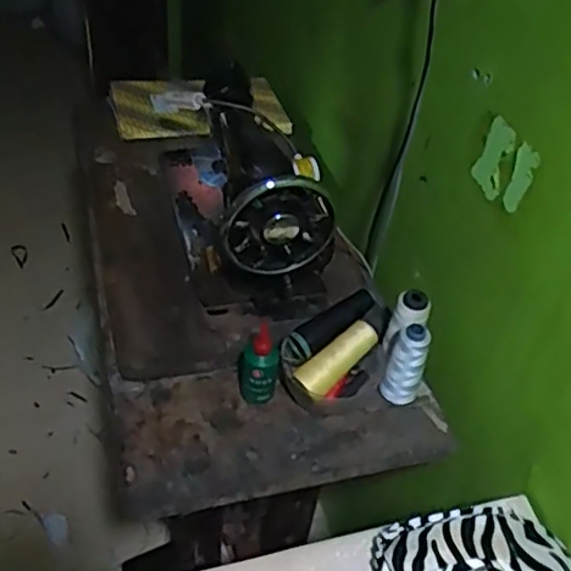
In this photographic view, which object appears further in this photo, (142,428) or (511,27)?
(142,428)

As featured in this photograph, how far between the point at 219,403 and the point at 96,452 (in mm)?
929

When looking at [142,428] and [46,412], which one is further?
[46,412]

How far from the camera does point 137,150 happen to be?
4.068 feet

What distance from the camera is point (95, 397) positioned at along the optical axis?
176.3 cm

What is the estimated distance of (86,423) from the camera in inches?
67.32

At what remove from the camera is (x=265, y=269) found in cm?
84.8

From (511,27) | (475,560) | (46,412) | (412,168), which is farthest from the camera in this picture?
(46,412)

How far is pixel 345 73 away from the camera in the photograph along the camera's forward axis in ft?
4.057

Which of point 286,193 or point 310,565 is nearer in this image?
point 310,565

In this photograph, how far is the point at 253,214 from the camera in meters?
0.793

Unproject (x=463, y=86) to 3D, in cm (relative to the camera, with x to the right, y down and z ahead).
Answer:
(20.6, -23.2, 79.8)

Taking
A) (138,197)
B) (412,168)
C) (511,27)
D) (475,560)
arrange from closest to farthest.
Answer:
(475,560)
(511,27)
(412,168)
(138,197)

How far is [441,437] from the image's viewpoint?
0.827 metres

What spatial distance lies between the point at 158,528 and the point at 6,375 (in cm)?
62.2

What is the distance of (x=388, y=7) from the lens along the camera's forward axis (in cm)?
101.6

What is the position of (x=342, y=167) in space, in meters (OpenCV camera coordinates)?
(0.111, -0.231, 1.348)

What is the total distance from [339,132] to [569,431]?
78.1 cm

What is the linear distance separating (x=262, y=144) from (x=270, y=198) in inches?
5.61

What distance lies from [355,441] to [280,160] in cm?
37.0

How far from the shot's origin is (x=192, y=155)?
3.961ft

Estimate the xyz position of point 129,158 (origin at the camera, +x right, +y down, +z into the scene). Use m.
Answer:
(-0.279, -0.229, 1.233)

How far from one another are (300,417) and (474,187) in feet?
1.138
